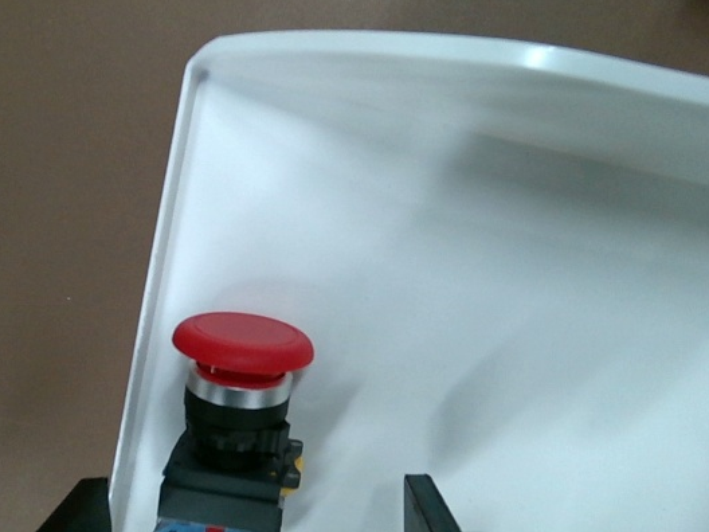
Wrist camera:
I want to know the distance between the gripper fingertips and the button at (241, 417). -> 39 mm
